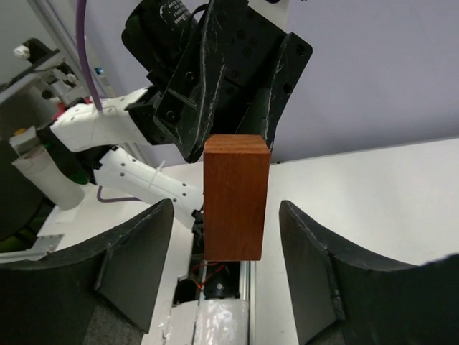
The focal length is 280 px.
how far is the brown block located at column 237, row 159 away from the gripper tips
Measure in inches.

Around 1.4 inches.

